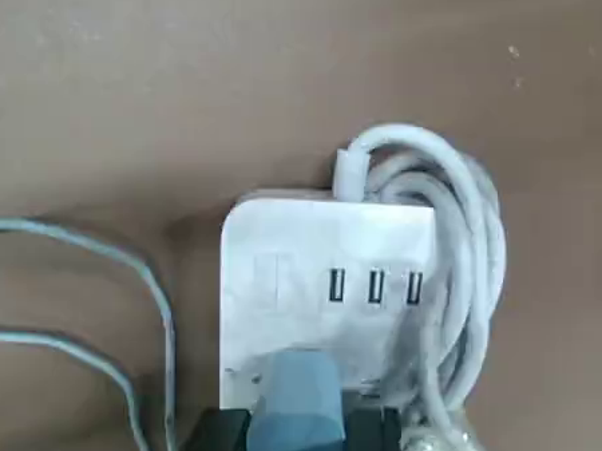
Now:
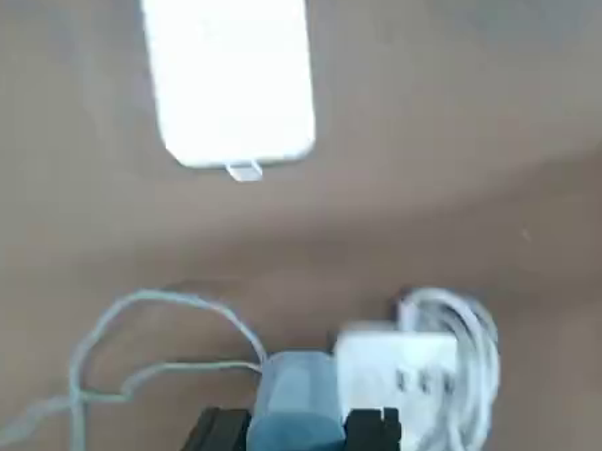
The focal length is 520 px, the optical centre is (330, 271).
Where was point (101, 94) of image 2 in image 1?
out of view
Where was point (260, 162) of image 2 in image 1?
out of view
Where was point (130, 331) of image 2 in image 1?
out of view
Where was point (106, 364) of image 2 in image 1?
out of view
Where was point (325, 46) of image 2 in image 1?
out of view
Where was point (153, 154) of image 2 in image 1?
out of view
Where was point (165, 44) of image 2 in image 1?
out of view
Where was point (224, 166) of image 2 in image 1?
out of view
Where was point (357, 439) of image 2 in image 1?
on the gripper
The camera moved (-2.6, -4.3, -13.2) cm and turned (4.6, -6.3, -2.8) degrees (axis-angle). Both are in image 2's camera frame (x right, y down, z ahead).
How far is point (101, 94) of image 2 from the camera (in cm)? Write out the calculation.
Same point in image 1: out of view, so can't triangulate
Depth by eye: about 28.0 cm
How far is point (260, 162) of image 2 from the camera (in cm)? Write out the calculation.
Same point in image 1: out of view, so can't triangulate
Depth by eye: about 30.2 cm
